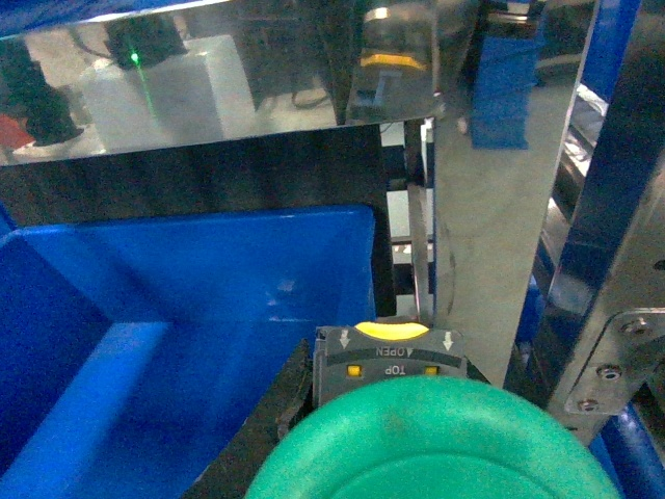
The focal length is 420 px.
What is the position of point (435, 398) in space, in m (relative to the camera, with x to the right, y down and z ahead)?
(0.015, 0.022, 0.065)

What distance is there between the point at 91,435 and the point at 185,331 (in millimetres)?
159

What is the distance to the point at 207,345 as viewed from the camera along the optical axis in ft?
1.81

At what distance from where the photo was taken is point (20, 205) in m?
0.53

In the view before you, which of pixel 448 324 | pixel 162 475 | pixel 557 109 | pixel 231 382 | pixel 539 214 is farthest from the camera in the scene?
pixel 231 382

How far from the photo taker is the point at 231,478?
0.214ft

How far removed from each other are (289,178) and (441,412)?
1.343 feet

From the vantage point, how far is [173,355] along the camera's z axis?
54.9cm

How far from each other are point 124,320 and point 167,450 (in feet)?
0.77

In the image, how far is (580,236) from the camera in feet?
0.76

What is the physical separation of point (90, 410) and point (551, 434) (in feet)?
1.88

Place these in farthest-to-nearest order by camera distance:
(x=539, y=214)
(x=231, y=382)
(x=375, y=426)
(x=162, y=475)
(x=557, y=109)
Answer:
(x=231, y=382) > (x=162, y=475) > (x=539, y=214) > (x=557, y=109) > (x=375, y=426)

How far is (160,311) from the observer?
58.5cm

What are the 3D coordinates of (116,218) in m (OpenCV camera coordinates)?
(-0.275, -0.046, 0.518)

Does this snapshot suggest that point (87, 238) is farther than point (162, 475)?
Yes

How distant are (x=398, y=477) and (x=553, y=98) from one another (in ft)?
0.36

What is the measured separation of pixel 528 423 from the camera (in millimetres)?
62

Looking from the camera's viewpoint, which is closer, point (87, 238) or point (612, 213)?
point (612, 213)

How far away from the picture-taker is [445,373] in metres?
0.08

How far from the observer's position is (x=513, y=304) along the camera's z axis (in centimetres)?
17.0

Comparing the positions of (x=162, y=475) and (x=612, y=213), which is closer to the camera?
(x=612, y=213)

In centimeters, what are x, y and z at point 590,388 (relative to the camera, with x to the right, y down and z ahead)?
(17.2, 9.0, 28.4)

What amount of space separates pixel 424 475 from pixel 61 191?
22.74 inches
